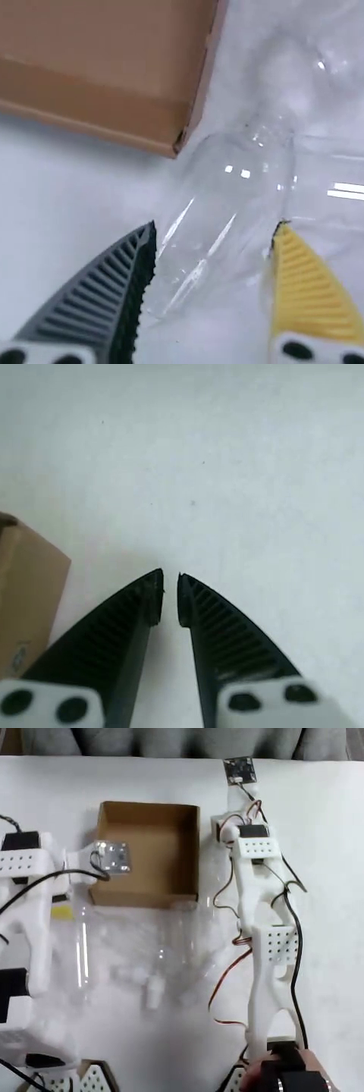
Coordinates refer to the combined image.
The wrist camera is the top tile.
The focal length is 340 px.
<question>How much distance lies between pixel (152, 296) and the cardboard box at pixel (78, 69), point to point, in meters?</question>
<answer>Somewhere around 0.142 meters.</answer>
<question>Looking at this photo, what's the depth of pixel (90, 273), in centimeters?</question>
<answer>Close to 10.2 centimeters.</answer>
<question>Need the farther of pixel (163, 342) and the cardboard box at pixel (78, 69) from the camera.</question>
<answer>Pixel (163, 342) is deeper.</answer>
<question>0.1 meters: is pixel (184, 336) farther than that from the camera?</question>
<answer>yes</answer>
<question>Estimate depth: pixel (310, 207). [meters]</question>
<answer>I'd say 0.175 meters.</answer>
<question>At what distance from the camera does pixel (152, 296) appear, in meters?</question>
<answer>It's about 0.221 meters away.</answer>
